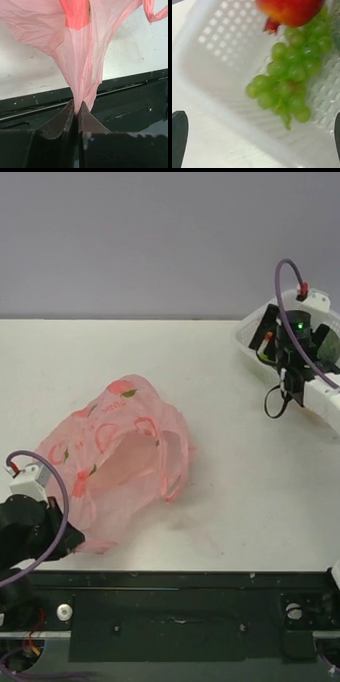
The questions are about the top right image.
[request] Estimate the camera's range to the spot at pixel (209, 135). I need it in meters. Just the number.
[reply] 0.344
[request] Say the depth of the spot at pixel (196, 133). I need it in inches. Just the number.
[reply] 13.8
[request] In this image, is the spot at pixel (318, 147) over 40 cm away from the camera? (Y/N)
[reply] N
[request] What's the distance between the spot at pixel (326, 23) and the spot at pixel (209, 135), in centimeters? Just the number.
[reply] 19.0
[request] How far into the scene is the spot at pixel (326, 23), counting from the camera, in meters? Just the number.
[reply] 0.314
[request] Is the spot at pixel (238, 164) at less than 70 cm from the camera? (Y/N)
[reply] Y
